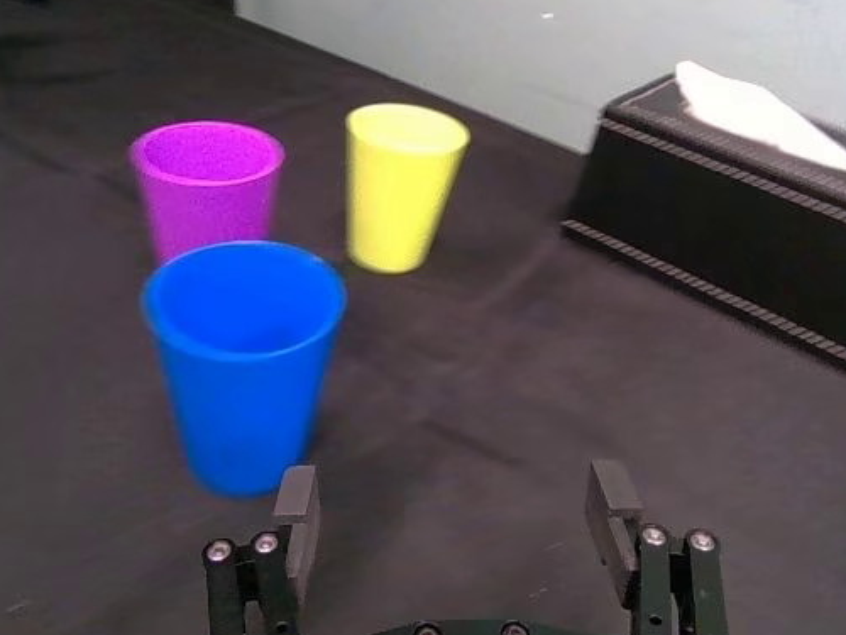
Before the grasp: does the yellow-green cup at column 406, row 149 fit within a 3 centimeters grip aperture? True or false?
false
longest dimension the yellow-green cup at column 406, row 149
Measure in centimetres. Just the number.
9
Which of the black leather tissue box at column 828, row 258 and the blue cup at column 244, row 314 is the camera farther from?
black leather tissue box
